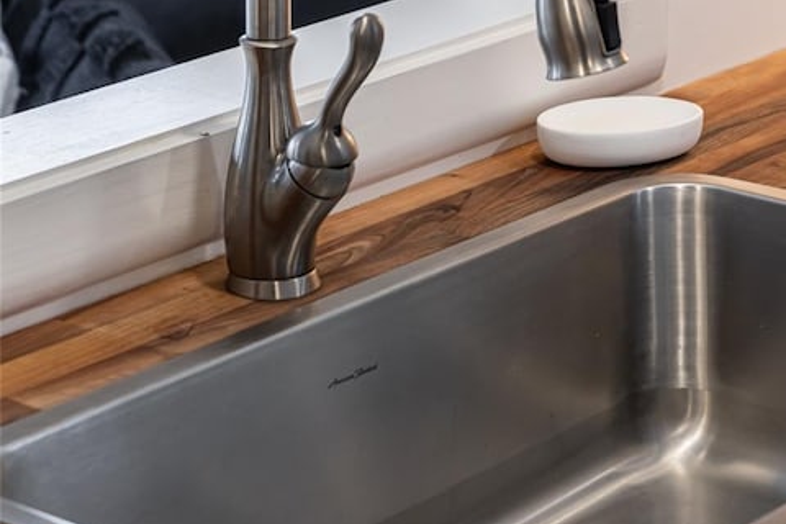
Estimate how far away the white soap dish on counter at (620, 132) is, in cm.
161.5
